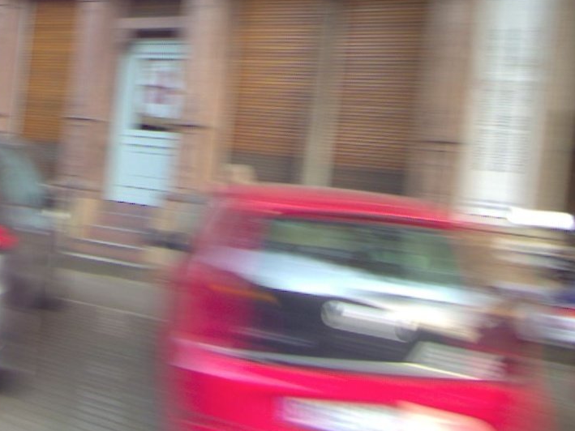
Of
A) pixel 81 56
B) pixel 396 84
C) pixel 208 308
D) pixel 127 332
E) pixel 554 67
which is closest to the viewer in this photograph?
pixel 208 308

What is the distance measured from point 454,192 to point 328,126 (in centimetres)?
180

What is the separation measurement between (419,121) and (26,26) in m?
6.22

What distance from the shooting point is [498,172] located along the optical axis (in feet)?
29.1

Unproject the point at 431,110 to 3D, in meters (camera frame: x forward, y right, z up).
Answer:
(9.02, 1.50, 1.09)

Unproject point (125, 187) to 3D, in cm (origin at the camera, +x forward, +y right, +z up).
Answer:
(1125, -232, 39)

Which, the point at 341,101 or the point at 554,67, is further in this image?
the point at 341,101

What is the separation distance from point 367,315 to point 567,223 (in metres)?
7.09

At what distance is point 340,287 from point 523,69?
18.7 ft

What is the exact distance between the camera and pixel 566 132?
32.8 ft

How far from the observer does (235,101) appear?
10.4 meters

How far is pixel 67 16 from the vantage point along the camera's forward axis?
1162cm

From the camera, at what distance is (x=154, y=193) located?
11045mm

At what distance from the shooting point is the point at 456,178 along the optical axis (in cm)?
892

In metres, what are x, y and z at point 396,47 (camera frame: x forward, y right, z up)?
(9.66, 1.22, 1.88)

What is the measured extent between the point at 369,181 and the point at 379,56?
1.42m

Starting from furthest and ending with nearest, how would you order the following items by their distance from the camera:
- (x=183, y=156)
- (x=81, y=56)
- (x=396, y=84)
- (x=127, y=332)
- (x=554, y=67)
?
(x=81, y=56), (x=183, y=156), (x=396, y=84), (x=554, y=67), (x=127, y=332)

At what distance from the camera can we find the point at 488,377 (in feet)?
12.8

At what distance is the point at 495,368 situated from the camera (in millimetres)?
3857

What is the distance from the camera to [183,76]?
33.7ft

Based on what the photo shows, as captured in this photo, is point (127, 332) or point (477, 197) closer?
point (127, 332)

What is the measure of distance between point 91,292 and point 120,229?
1.98 metres
